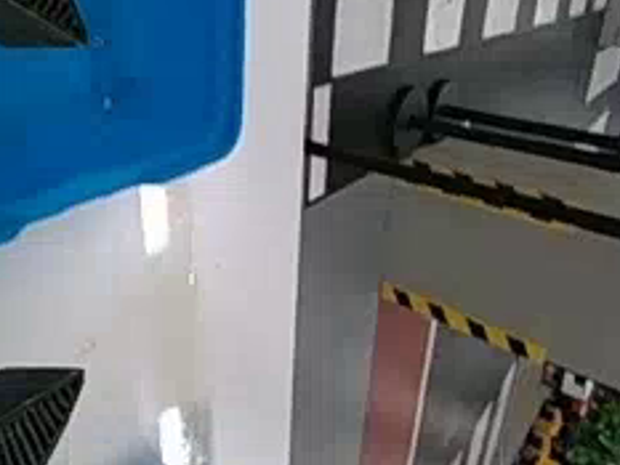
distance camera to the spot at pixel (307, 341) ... 244 centimetres
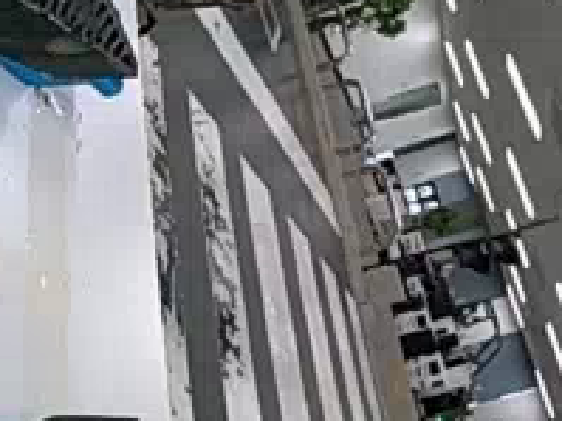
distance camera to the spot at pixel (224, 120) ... 404 centimetres
